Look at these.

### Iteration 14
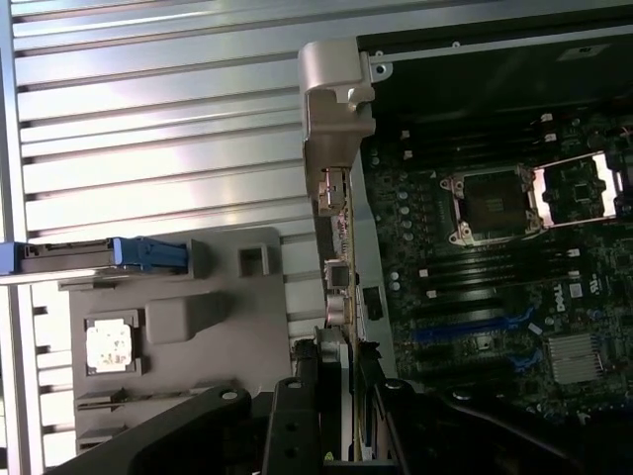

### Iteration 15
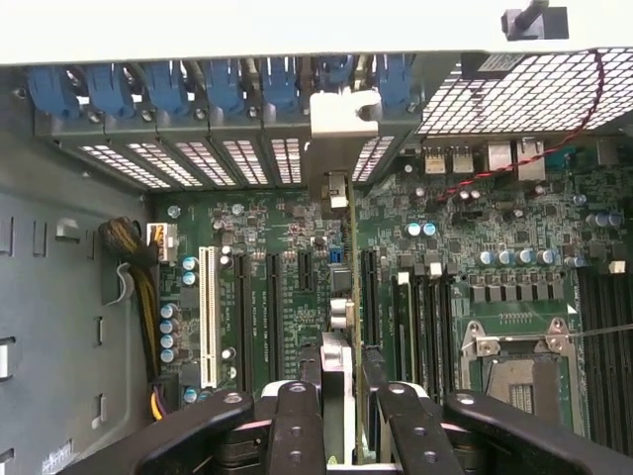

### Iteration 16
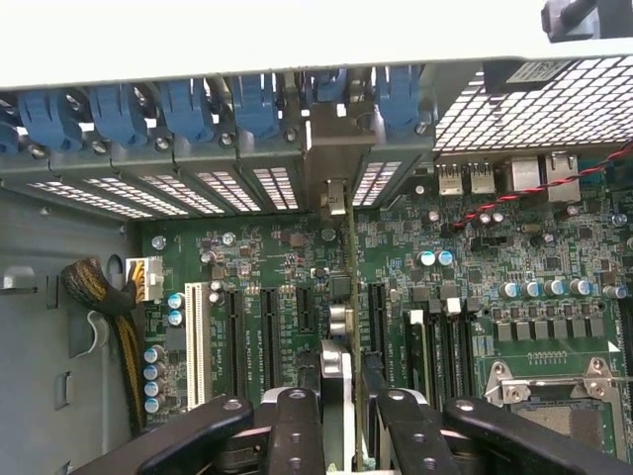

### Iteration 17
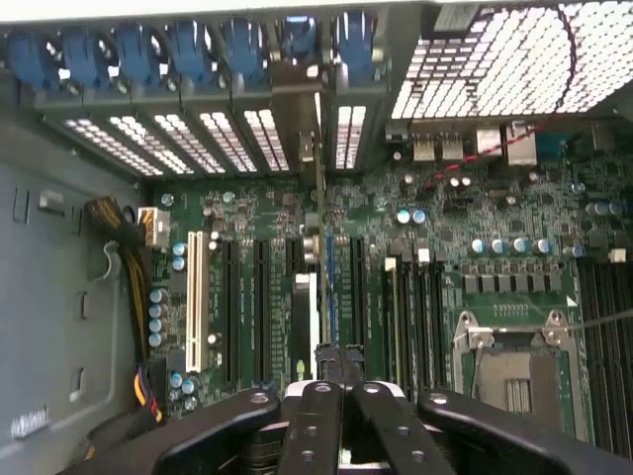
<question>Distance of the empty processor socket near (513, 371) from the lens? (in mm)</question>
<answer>235</answer>
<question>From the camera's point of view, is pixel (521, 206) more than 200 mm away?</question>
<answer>Yes.</answer>
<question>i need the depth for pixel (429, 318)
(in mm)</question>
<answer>241</answer>
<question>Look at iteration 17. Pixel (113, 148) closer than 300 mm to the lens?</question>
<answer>Yes.</answer>
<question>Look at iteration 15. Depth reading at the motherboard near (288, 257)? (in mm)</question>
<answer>251</answer>
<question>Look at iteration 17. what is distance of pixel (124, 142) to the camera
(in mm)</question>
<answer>194</answer>
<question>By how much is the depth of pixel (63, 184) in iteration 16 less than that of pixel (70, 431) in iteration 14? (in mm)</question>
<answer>251</answer>
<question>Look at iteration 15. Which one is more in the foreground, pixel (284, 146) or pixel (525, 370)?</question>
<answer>pixel (284, 146)</answer>
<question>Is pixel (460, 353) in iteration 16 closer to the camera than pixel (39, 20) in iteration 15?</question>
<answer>No.</answer>
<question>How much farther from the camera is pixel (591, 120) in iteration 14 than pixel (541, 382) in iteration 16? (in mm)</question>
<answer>181</answer>
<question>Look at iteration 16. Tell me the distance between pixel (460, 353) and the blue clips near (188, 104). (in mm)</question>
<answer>189</answer>
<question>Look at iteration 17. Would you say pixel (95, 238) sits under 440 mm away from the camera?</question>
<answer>Yes.</answer>
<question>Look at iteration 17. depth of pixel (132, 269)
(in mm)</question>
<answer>233</answer>
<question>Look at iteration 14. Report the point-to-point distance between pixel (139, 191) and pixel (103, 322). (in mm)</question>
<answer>137</answer>
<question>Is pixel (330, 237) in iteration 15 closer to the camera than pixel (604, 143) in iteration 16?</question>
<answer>No.</answer>
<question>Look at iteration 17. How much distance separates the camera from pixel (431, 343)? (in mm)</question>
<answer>239</answer>
